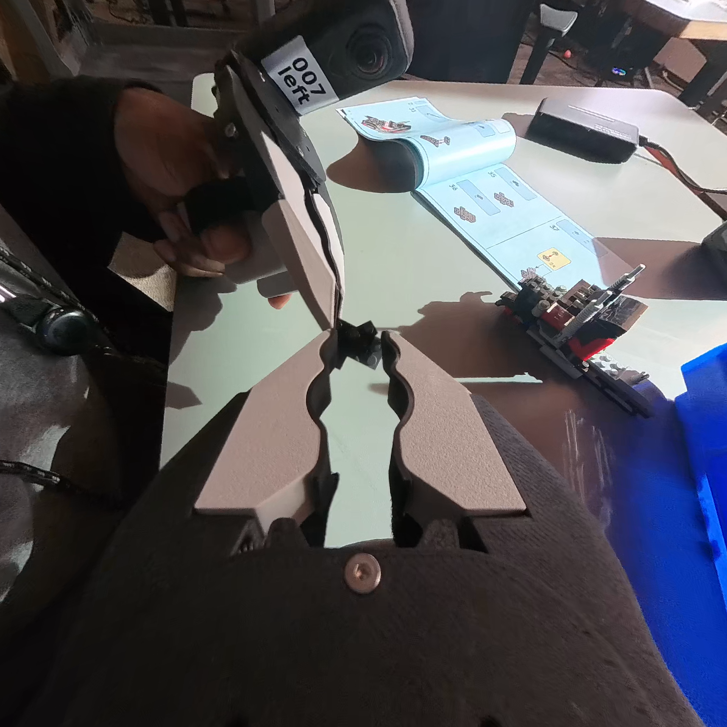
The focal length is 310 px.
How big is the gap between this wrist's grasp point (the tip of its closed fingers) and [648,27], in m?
1.378

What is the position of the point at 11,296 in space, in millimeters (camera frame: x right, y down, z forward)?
(-197, -38, 171)

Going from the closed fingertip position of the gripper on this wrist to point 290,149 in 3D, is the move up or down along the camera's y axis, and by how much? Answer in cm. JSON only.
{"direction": "up", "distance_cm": 10.8}

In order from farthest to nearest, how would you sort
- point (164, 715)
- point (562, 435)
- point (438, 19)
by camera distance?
point (438, 19), point (562, 435), point (164, 715)

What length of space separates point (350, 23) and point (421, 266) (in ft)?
0.508

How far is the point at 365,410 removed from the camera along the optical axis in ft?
0.659

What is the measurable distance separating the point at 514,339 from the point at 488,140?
0.229m

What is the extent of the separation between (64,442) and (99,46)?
2425 mm

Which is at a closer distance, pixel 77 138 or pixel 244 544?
pixel 244 544

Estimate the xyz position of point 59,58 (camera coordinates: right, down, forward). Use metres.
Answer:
(-1.192, -1.197, 1.197)

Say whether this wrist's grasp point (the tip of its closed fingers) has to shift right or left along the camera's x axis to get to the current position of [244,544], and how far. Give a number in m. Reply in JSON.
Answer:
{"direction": "left", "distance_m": 0.022}

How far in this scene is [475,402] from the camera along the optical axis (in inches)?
3.67

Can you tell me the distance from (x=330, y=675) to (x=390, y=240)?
0.287m

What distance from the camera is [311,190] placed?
19.4cm

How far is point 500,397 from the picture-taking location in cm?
21.5

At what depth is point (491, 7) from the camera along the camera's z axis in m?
0.937

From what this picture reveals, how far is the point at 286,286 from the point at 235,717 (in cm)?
18.2

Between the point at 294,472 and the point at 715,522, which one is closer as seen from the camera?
the point at 294,472

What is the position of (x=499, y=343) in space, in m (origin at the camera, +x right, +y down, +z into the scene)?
(0.106, -0.015, 0.238)

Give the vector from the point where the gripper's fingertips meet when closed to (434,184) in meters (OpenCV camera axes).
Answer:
(0.077, -0.175, 0.169)

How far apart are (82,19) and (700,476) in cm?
268.3

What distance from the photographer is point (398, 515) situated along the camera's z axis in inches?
6.64

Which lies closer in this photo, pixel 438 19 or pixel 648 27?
pixel 648 27

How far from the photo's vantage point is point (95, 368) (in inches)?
8.49

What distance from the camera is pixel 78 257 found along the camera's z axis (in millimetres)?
234

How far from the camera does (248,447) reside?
7.7cm

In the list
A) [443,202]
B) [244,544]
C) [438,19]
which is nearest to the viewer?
[244,544]
